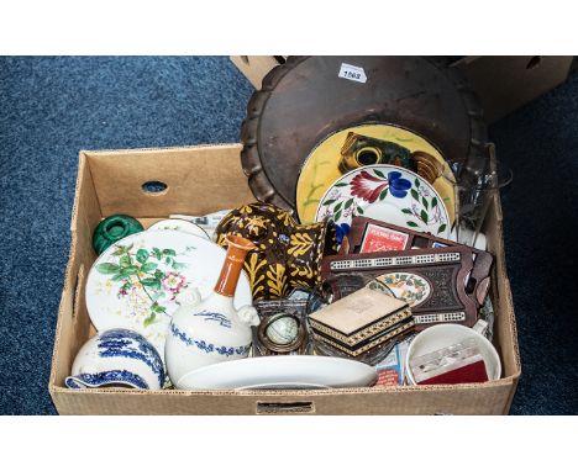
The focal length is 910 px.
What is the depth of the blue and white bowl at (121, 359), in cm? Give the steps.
Edge pixels: (64, 380), (165, 381)
Actual span ~ 13.9 cm
Span in pixels = sqrt((165 - 64)**2 + (381 - 380)**2) = 101 px
Depth = focal length * actual span / span in pixels = 910 * 13.9 / 101 = 125.2 cm
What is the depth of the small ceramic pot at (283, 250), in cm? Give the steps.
Edge pixels: (216, 241), (336, 241)
Actual span ~ 17.9 cm
Span in pixels = 336 - 216 = 120 px
Depth = focal length * actual span / span in pixels = 910 * 17.9 / 120 = 135.7 cm
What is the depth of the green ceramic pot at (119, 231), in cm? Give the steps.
Edge pixels: (92, 247), (140, 222)
Actual span ~ 8.9 cm
Span in pixels = sqrt((140 - 92)**2 + (247 - 222)**2) = 54 px
Depth = focal length * actual span / span in pixels = 910 * 8.9 / 54 = 150.0 cm
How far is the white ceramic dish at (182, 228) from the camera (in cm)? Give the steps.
Edge pixels: (147, 228), (209, 239)
Actual span ~ 10.5 cm
Span in pixels = sqrt((209 - 147)**2 + (239 - 228)**2) = 63 px
Depth = focal length * actual span / span in pixels = 910 * 10.5 / 63 = 151.7 cm
